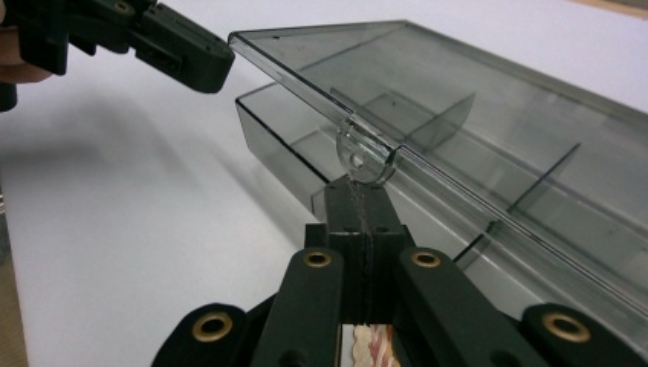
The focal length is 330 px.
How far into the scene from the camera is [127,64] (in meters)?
0.29

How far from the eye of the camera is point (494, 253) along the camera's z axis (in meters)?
0.15

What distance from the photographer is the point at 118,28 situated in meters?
0.14

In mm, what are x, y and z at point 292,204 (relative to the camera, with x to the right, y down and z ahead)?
(-16, 11, 176)

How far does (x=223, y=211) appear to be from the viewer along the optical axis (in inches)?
6.86

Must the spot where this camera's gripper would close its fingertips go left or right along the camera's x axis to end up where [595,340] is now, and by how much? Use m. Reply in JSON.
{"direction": "right", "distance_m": 0.030}

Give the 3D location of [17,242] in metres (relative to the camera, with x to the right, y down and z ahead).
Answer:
(-0.153, 0.030, 0.165)

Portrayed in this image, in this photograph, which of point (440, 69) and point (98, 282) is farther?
point (440, 69)

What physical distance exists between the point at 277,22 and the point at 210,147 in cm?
19.5

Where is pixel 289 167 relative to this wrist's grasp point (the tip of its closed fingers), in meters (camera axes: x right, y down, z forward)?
(-0.024, -0.014, 0.036)

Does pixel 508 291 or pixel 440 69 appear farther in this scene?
pixel 440 69

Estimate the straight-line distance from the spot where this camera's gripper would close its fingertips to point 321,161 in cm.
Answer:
8.6

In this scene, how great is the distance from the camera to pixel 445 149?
19.7 cm

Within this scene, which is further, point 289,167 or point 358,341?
point 289,167

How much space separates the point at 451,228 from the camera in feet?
0.52

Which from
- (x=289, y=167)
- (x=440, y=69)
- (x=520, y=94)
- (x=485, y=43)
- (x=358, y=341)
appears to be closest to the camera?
(x=358, y=341)

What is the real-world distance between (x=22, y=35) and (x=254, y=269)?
0.14 metres

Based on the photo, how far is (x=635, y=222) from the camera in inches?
6.15

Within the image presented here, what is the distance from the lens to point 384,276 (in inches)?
2.87

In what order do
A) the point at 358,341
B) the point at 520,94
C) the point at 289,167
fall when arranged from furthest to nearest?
the point at 520,94
the point at 289,167
the point at 358,341

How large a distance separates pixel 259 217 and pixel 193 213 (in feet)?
0.12

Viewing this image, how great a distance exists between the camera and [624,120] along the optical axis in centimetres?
14.2

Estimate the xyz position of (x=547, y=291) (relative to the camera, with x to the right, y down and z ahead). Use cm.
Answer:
(9.3, 4.5, 13.6)

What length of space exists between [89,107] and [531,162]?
30.1cm

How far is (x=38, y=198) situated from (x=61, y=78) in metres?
0.15

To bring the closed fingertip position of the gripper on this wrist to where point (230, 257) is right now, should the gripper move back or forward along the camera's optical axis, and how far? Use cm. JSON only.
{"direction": "forward", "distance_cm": 4.3}

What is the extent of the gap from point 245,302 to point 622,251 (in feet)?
0.55
